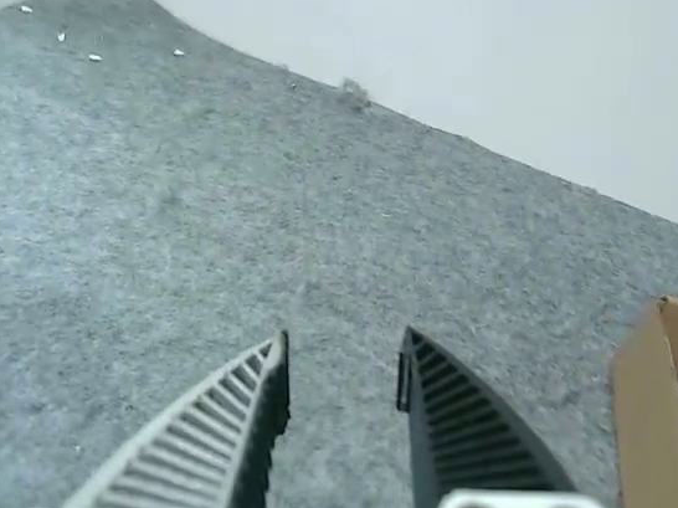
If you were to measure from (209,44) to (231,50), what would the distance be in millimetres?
21

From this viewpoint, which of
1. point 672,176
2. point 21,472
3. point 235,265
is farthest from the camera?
point 672,176

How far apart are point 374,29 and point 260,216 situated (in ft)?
0.68

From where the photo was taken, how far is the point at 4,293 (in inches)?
10.26

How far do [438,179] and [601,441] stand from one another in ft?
0.70

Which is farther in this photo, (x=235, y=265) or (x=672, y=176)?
(x=672, y=176)

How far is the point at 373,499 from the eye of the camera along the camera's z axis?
8.57 inches

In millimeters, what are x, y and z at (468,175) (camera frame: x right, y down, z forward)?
(98, -59, 423)

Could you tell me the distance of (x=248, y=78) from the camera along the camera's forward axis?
0.47 meters

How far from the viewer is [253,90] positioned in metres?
0.46

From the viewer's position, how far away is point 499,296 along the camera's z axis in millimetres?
324

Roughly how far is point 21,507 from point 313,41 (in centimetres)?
40.1

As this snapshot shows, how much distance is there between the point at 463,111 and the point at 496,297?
0.19 m

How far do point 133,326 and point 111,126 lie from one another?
0.18 m

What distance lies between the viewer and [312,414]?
9.51 inches

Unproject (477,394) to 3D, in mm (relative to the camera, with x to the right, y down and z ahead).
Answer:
(25, 25, 99)

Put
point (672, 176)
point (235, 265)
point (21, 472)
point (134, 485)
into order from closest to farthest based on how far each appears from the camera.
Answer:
point (134, 485), point (21, 472), point (235, 265), point (672, 176)

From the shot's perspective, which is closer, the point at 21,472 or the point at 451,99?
the point at 21,472

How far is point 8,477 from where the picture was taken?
200mm

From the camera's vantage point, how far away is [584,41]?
0.39 metres

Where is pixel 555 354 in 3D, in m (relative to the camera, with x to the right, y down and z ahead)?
(0.116, 0.054, 0.297)

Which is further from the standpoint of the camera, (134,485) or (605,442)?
(605,442)

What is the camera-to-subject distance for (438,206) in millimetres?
382
